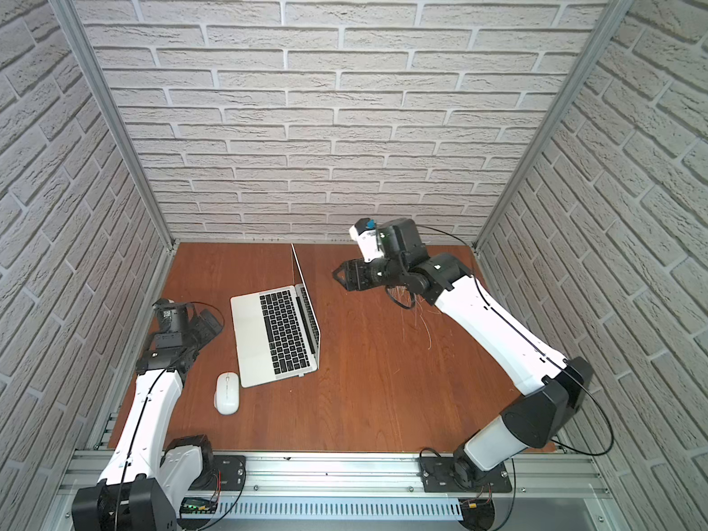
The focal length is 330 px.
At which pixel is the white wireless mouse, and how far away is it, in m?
(227, 396), 0.842 m
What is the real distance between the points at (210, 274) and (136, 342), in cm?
31.3
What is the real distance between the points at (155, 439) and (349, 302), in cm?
71.6
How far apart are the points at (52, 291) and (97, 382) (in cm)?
30.1
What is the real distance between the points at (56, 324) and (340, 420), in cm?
69.8
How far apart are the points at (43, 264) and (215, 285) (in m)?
0.498
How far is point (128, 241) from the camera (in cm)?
100.1
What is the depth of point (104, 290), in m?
0.880
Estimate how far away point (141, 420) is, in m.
0.471
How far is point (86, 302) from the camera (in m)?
0.808
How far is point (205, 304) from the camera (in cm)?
70.7
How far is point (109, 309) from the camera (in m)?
0.906
